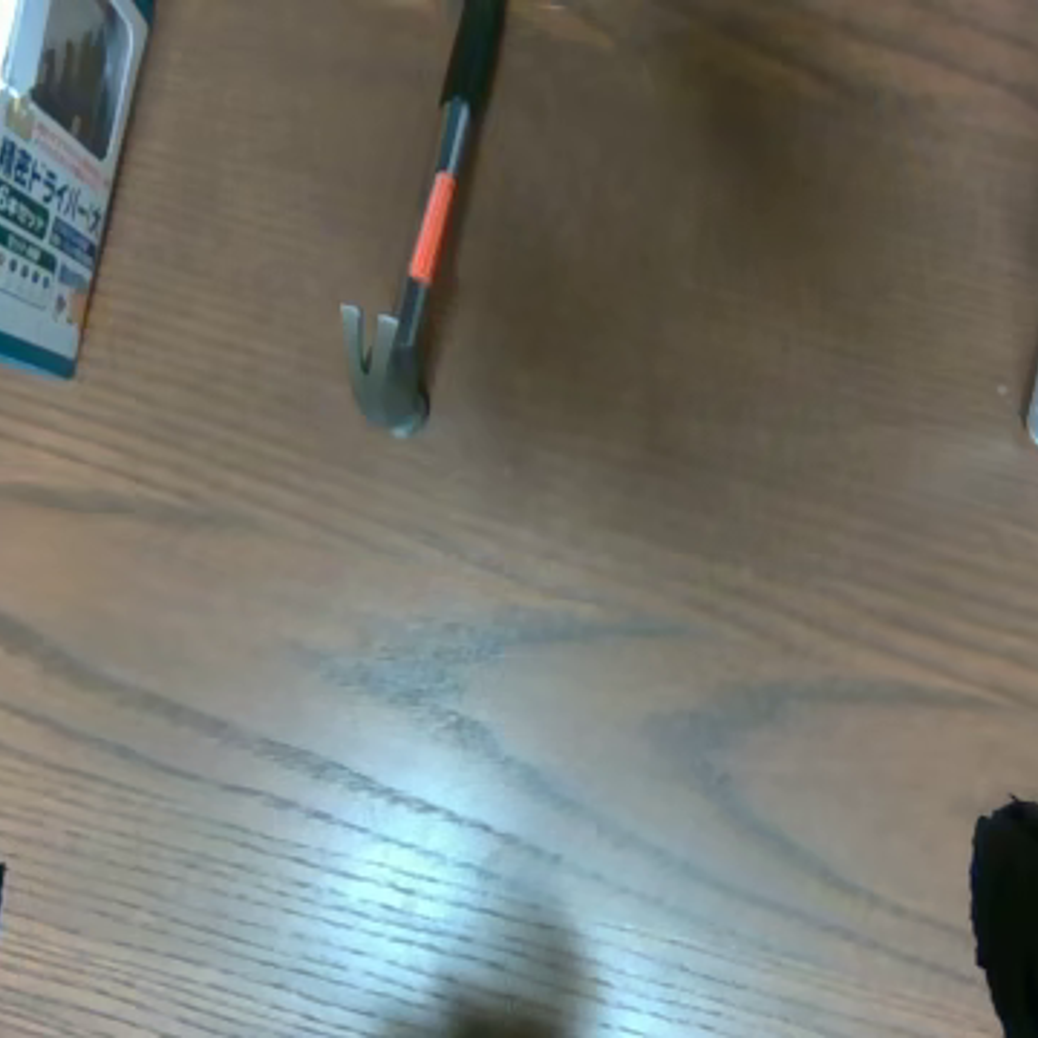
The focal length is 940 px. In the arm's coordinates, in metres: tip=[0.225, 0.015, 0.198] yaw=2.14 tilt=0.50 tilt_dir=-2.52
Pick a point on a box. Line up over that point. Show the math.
Box: pixel (27, 76)
Spot straight below the gripper: (524, 652)
Offset right in the image: about -0.134 m
Offset up in the image: about 0.159 m
Image right, in the arm's axes = (cos(yaw), sin(yaw)) = (cos(2.14), sin(2.14)) = (-0.539, 0.842)
Image up, in the arm's axes = (-sin(yaw), cos(yaw)) = (-0.842, -0.539)
Move = offset right * image right + offset up * image up = -0.134 * (-0.539, 0.842) + 0.159 * (-0.842, -0.539) = (-0.062, -0.199) m
Target = tip + move = (0.225, 0.015) + (-0.062, -0.199) = (0.163, -0.184) m
Distance to move = sqrt((-0.062)^2 + (-0.199)^2) = 0.208 m
Lined up to begin with (within 0.02 m)? 0.208 >= 0.02, so no
